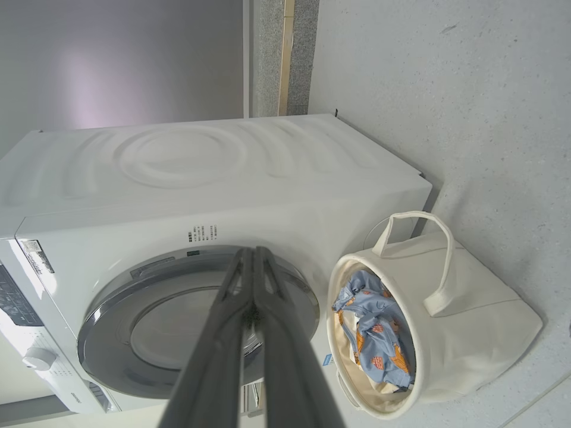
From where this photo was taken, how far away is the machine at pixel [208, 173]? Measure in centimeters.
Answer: 52.5 cm
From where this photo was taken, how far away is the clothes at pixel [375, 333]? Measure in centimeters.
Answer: 44.7 cm
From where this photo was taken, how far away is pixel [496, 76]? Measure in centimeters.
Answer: 47.0 cm
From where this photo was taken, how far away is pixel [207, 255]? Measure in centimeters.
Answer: 45.4 cm
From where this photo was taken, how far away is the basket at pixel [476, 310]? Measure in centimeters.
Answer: 42.5 cm
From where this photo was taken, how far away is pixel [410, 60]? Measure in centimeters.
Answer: 62.7 cm
